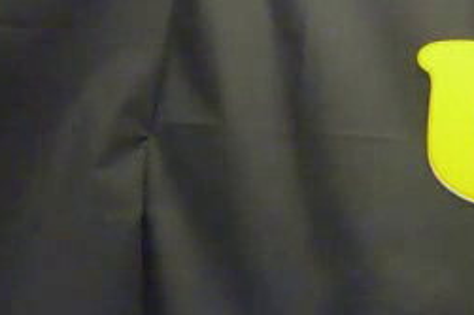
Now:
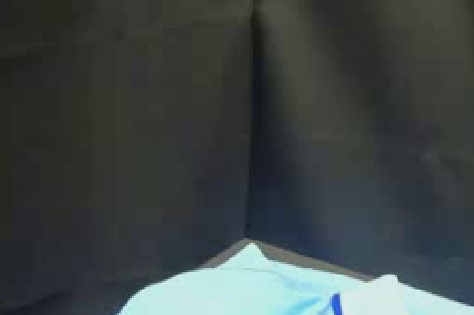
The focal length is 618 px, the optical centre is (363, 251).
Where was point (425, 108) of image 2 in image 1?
[275, 290]
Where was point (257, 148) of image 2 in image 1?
out of view
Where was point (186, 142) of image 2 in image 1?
[88, 314]
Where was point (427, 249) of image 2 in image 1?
out of view
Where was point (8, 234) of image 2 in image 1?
out of view
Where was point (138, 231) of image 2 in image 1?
out of view
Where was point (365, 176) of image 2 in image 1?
out of view
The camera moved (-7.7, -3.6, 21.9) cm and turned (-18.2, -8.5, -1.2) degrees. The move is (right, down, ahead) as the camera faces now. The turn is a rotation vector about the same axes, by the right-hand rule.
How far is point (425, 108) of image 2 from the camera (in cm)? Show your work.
Same point in image 1: (275, 290)
Lens distortion: too large to triangulate
Depth by eye: about 82.4 cm
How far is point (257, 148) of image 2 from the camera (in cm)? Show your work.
Same point in image 1: out of view, so can't triangulate
Depth by eye: about 92.6 cm
